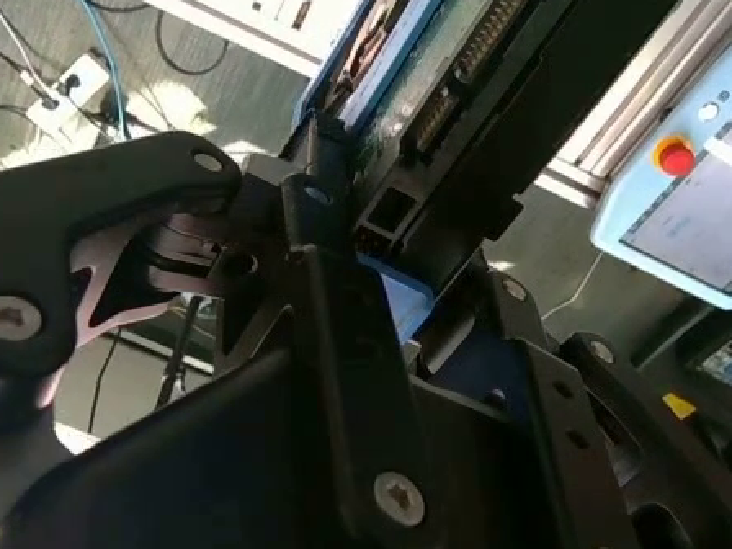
Need the camera-distance difference: the point at <128, 128> minus the point at <254, 299>.
=> About 1.440 metres.
Relative to the camera, is the point at <525, 507> nearer than the point at <525, 93>? Write 1 for yes and 0 for no.
=> 1
How far away from the viewer does the point at <556, 520> sit?
=> About 0.078 metres.
Compute the depth of the point at <451, 111> in camera coordinates.
=> About 0.111 metres.
Camera-to-point at <15, 219> range?
=> About 0.077 metres.
How far would I have to move to get from the point at <556, 520> to the point at <128, 128> in a straight line?
=> About 1.642 metres.
